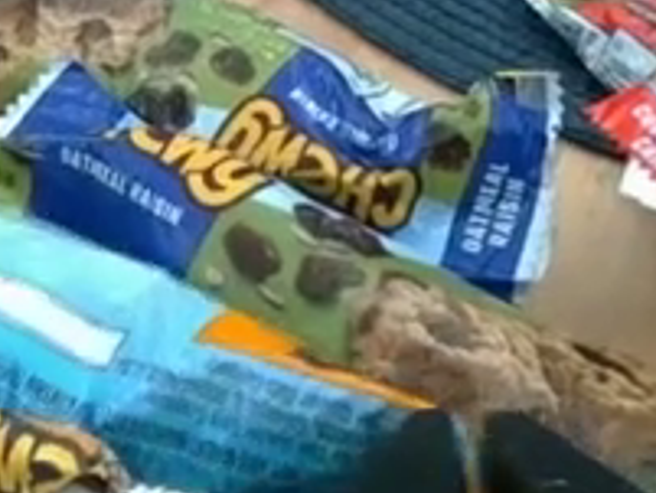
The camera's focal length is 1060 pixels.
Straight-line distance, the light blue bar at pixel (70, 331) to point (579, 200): 10 cm.
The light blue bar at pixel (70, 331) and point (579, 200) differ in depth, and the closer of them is the light blue bar at pixel (70, 331).
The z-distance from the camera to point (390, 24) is 21 cm.
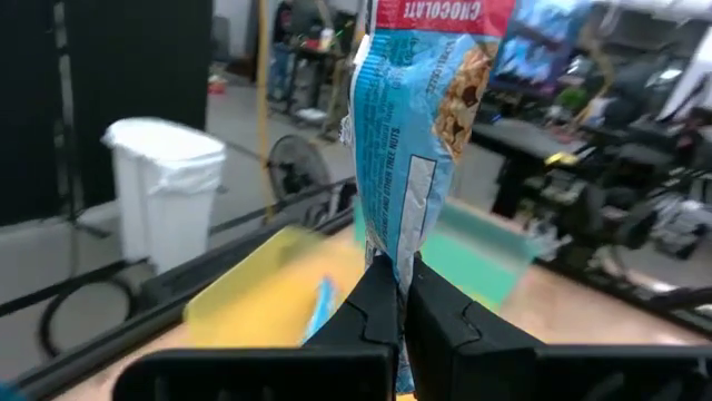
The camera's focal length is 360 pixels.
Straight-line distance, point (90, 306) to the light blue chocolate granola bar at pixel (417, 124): 174 cm.
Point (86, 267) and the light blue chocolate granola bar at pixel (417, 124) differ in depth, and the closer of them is the light blue chocolate granola bar at pixel (417, 124).
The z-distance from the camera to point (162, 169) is 134 cm.
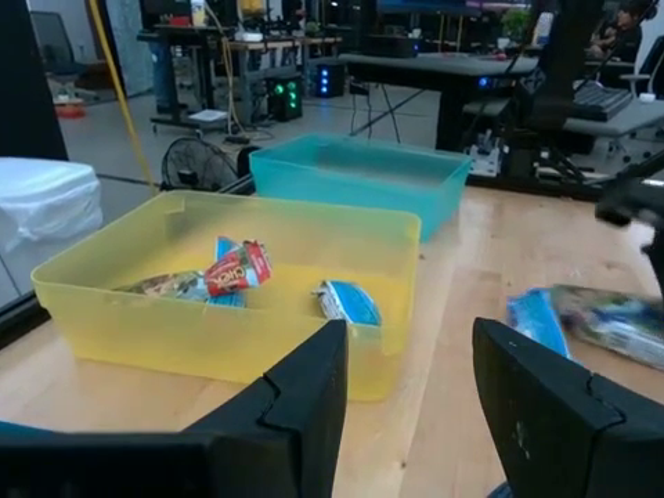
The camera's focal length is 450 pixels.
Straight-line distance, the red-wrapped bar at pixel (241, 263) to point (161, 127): 416 cm.
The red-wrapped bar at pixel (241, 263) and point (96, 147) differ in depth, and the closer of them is the red-wrapped bar at pixel (241, 263).
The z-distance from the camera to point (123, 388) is 32 cm.
